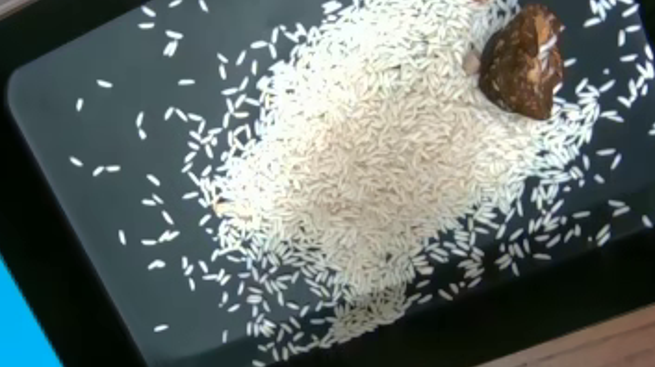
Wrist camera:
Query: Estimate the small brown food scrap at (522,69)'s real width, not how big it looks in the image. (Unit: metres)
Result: about 0.029 m
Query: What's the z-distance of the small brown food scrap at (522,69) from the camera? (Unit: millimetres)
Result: about 202 mm
